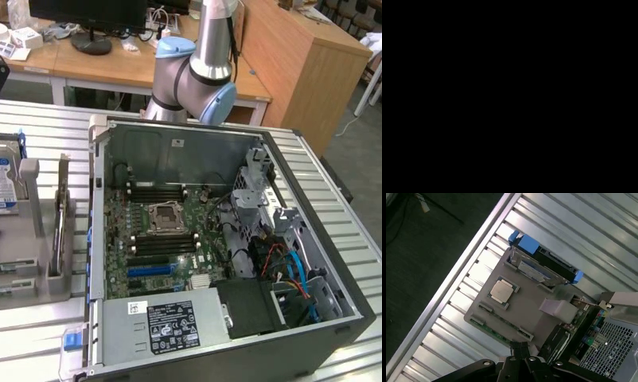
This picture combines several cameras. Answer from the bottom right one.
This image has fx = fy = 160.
- How far away does the green ram stick seen at [493, 329] sit from the point where this was shot, in metres?
- Roughly 0.37 meters.
- Compute the depth of the spot at [418, 296] in camera coordinates. I need it in metres.
- Roughly 1.20 meters.
- Find the distance between the green ram stick seen at [493, 329] and the spot at [418, 296]. I need it in metres.
- Roughly 1.08 meters.
- The spot at [405, 212] or the spot at [410, 367], which one's closer?
- The spot at [410, 367].
- From the camera, how far is the spot at [420, 268], in metres?
- Roughly 1.21 meters.
- which is deeper the spot at [535, 319] or the spot at [465, 212]
- The spot at [465, 212].
- Can you measure the spot at [442, 247] to the spot at [420, 268], in metres?
- Roughly 0.24 meters.
